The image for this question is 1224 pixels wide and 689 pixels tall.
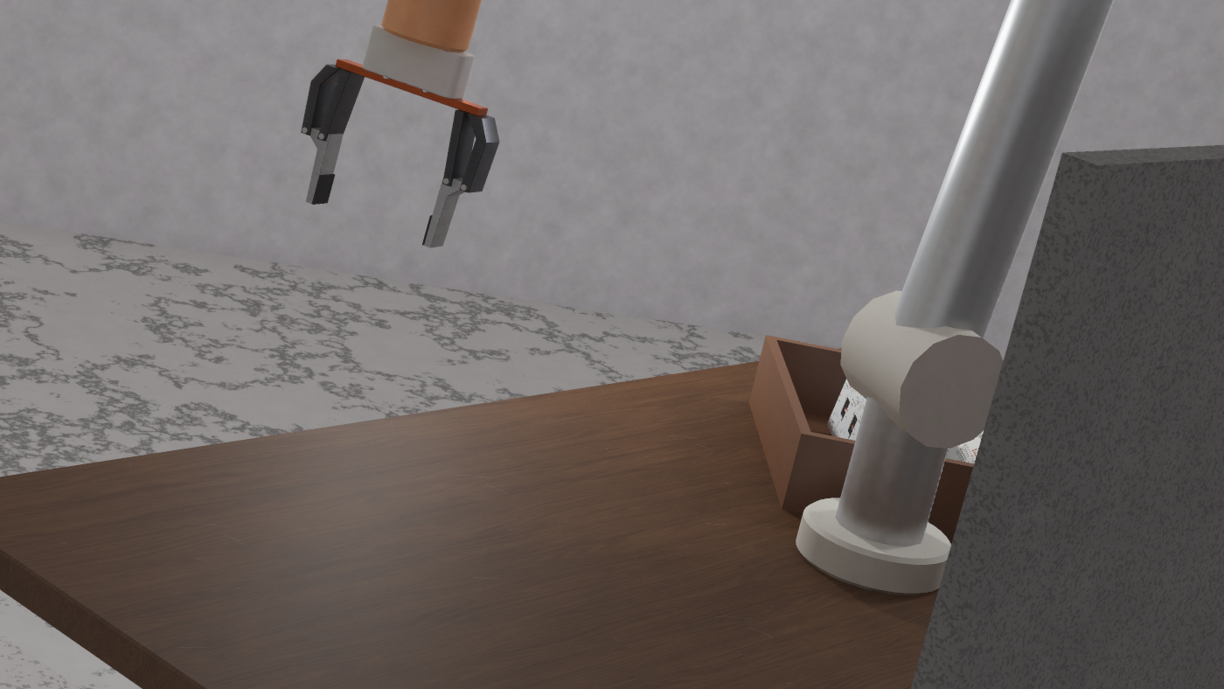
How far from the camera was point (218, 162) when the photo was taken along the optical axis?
5397 millimetres

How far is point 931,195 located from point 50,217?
2.101 metres

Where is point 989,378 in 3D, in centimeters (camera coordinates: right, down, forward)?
(31.7, 2.8, 199.2)

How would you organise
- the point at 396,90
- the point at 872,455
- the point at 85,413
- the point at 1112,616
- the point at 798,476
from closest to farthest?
the point at 1112,616 → the point at 872,455 → the point at 798,476 → the point at 85,413 → the point at 396,90

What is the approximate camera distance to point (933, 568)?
6.664 ft

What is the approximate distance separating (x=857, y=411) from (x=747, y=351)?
335.5 centimetres

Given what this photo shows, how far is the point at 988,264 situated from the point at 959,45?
3801 millimetres

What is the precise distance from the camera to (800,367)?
243.4cm

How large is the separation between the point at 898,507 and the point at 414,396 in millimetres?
2871

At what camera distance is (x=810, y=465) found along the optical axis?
2157 millimetres

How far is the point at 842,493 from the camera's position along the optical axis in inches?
81.33

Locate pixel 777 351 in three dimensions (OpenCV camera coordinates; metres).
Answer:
(0.167, 0.007, 2.386)

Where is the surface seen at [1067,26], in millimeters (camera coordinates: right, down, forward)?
(369, -258, 1919)

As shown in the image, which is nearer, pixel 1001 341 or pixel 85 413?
pixel 85 413

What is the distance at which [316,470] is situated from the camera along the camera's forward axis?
2005mm

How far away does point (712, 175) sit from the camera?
222.76 inches

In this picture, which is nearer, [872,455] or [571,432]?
[872,455]

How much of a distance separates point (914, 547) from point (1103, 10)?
48.3 cm

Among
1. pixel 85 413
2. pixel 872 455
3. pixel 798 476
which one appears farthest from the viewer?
pixel 85 413

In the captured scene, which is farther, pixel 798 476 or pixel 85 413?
pixel 85 413

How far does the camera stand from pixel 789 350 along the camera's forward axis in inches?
95.59

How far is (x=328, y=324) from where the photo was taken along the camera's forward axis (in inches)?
202.67

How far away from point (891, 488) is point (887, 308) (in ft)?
0.507
